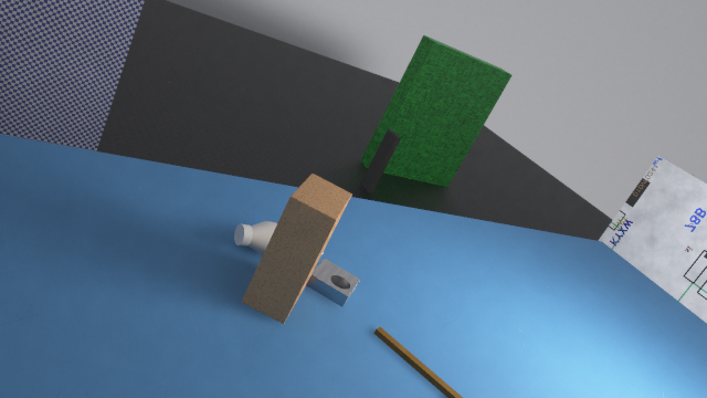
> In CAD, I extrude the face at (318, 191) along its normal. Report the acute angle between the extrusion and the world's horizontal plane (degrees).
90
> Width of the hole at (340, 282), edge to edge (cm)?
3.2
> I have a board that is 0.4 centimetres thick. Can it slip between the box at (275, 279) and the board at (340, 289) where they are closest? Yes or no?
Yes
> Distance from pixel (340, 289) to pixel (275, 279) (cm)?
14.1
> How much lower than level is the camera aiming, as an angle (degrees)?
21
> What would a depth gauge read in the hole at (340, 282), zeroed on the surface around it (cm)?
1.3
